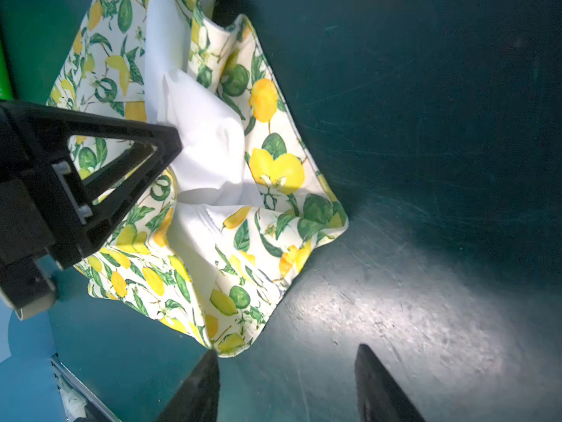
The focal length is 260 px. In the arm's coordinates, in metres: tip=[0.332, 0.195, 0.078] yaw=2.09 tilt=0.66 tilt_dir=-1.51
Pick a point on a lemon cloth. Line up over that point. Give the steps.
Lemon cloth: at (204, 256)
Where the gripper would land: (344, 289)
Error right in the picture ≈ -0.092 m
Error up in the picture ≈ 0.008 m
Picture right, in the arm's axes = (cos(yaw), sin(yaw)) = (cos(2.09), sin(2.09)) = (-0.496, 0.868)
Picture up, in the arm's axes = (-sin(yaw), cos(yaw)) = (-0.868, -0.496)
Move = error right · picture right + error up · picture up = -0.092 · (-0.496, 0.868) + 0.008 · (-0.868, -0.496) = (0.039, -0.084) m
Target = tip + move = (0.332, 0.195) + (0.039, -0.084) = (0.371, 0.111) m
Length of the move = √(0.039² + (-0.084)²) = 0.093 m
Lined up to begin with (within 0.02 m)? 0.093 ≥ 0.02, so no
